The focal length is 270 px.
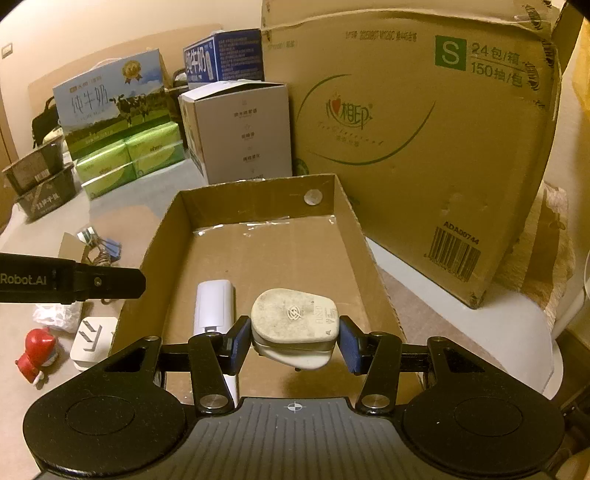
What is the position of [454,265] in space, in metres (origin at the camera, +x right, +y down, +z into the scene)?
(0.165, 0.010, 0.251)

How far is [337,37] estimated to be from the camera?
0.227 metres

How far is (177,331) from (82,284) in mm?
171

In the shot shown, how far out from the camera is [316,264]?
31.5cm

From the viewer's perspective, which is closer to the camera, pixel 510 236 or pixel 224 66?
pixel 510 236

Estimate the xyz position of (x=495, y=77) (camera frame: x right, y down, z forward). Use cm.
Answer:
(15.0, -13.3, 13.1)

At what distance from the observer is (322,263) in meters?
0.316

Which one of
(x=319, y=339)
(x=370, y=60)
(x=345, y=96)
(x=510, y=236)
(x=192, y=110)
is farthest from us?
(x=192, y=110)

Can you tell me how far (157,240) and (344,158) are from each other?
23.7cm

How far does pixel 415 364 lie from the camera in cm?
8.5

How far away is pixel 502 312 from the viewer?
24.0 cm

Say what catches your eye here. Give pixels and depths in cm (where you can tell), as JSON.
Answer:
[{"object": "red figurine", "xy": [37, 355]}, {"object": "white adapter", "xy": [92, 342], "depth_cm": 20.5}, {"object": "dirty white fused plug", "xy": [295, 321], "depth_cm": 12.6}, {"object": "large carton", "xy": [424, 129], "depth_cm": 21.1}]

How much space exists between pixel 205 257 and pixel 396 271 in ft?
0.763

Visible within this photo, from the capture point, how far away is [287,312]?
12.9cm

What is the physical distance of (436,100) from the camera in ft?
0.609

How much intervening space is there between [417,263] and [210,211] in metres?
0.274

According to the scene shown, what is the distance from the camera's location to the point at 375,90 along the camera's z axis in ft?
0.757

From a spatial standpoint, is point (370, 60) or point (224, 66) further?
point (224, 66)
